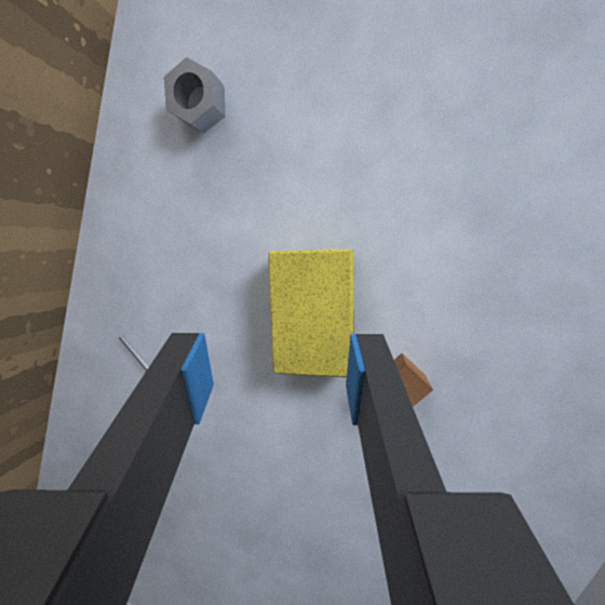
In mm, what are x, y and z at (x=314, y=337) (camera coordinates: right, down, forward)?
(9, 26, 227)

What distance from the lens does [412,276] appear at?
9.25 inches

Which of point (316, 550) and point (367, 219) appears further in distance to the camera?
point (316, 550)

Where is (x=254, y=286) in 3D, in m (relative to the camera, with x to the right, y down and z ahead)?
(-0.041, -0.013, 0.261)

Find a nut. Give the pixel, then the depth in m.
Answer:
(184, 89), 0.235 m

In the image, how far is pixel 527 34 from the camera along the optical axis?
19.7 cm

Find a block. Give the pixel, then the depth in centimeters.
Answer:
(413, 379), 22.1 centimeters

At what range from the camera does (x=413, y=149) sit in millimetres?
220

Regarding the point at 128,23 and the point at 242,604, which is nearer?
the point at 128,23

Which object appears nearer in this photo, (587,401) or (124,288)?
(587,401)

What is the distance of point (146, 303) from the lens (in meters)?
0.283

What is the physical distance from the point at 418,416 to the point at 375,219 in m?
0.163

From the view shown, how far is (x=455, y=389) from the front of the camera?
9.57 inches

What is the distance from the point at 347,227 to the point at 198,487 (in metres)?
0.290

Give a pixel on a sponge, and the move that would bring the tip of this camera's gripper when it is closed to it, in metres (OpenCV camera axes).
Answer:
(311, 310), offset (0.015, -0.015, 0.113)

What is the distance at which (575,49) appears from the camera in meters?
0.194

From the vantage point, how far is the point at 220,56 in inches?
9.25

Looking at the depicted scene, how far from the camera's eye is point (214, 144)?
0.810 ft

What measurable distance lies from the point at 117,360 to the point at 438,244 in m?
0.309

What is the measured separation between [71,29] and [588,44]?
64.8 centimetres
